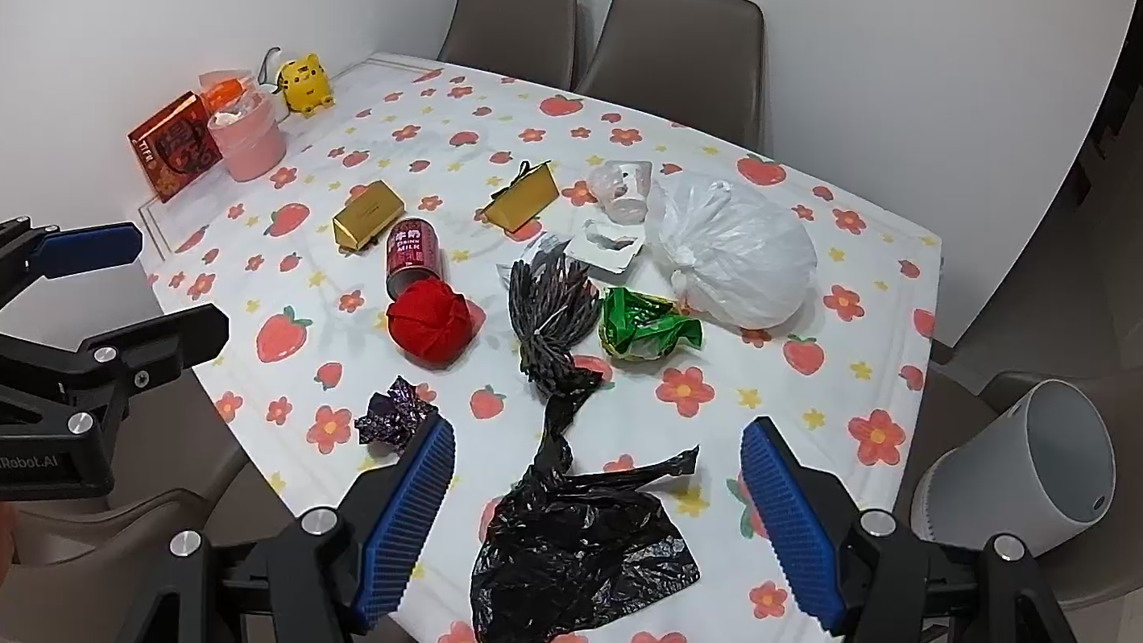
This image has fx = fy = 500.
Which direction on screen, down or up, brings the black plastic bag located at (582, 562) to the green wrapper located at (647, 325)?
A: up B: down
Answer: A: up
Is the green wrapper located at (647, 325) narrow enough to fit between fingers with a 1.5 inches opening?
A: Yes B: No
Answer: B: No
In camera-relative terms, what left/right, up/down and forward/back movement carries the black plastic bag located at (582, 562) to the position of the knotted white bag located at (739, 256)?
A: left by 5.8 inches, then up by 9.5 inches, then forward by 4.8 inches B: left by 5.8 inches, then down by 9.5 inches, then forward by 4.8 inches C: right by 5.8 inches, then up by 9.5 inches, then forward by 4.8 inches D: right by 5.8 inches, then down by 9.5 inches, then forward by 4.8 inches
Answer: C: right by 5.8 inches, then up by 9.5 inches, then forward by 4.8 inches
